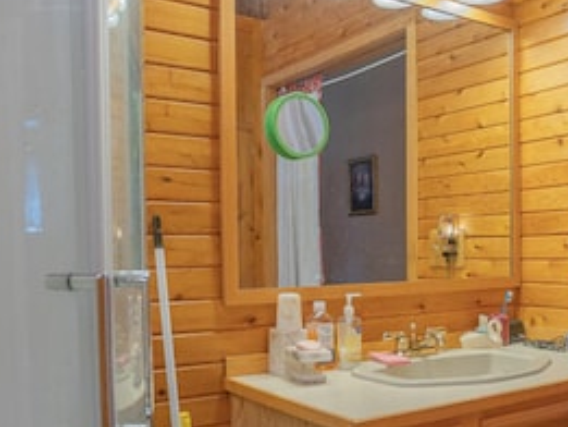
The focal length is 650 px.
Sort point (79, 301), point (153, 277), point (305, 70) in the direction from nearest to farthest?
point (79, 301) < point (153, 277) < point (305, 70)

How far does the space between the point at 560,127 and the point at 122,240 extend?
171cm

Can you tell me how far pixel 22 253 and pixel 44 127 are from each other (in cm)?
26

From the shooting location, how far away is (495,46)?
2375 millimetres

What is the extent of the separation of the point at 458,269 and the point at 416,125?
1.66 ft

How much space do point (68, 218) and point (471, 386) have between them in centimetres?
98

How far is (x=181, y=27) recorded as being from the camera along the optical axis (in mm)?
1796

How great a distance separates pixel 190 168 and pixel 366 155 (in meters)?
0.58

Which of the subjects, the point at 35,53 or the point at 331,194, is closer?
the point at 35,53

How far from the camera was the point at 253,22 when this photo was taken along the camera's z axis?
188 cm

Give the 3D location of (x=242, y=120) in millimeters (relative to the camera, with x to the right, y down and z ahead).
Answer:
(-105, -241, 1835)

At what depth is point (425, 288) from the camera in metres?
2.12

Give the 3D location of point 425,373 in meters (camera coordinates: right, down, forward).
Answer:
(0.43, 0.48, 1.90)

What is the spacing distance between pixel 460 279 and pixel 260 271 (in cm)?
78

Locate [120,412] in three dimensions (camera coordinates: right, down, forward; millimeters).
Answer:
(-265, 330, 1074)

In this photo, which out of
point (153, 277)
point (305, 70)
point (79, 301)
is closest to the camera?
point (79, 301)

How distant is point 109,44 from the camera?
1145 millimetres

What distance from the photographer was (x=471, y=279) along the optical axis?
223 centimetres

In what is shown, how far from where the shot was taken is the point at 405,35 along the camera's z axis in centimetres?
218

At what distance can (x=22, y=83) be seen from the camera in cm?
139

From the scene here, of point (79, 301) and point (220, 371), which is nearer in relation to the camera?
point (79, 301)

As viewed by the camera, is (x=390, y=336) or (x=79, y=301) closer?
(x=79, y=301)

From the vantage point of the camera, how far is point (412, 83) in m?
2.17
